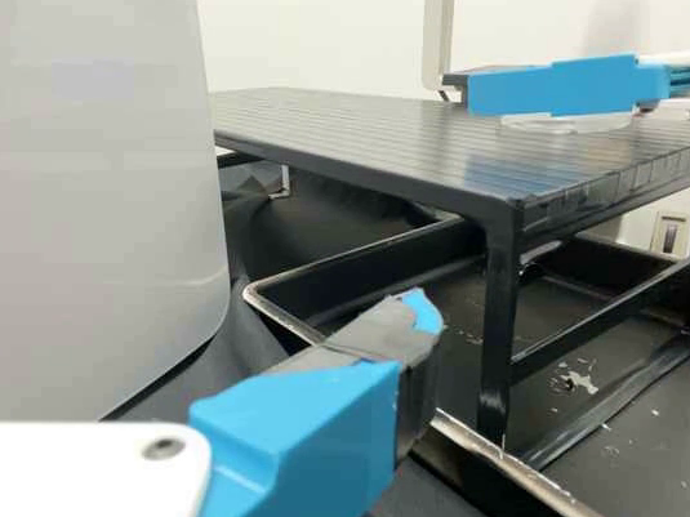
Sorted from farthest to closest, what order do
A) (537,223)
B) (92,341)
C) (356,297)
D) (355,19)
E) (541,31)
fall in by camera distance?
1. (355,19)
2. (541,31)
3. (356,297)
4. (92,341)
5. (537,223)

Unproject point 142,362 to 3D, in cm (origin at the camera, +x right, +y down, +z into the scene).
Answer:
(-13.0, 6.7, 37.2)

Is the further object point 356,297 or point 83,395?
point 356,297

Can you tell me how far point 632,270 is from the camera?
1.674 feet

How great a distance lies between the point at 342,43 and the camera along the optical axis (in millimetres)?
1089

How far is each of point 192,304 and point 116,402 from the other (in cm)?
7.8

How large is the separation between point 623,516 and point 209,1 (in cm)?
100.0

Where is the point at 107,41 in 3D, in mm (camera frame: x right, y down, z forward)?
(-126, -115, 305)

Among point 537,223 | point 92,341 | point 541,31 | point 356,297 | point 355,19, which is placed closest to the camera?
point 537,223

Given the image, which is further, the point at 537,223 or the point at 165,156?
the point at 165,156

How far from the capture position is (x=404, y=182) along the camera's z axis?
30.0cm

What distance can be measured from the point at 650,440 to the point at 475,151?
203mm

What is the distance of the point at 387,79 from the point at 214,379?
2.769 feet

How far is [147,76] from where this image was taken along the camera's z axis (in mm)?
331

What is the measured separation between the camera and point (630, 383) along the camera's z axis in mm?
403

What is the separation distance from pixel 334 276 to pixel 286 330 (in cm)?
10.7

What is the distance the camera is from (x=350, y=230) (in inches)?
27.67

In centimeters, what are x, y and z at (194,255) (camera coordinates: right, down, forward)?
(-10.3, -0.2, 39.2)

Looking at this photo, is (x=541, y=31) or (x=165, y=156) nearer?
(x=165, y=156)

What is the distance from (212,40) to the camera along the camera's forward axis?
1045 mm

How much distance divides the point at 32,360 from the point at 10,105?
0.425 ft

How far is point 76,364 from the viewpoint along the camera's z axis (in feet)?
1.078

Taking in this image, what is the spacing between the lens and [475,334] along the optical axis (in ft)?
1.552
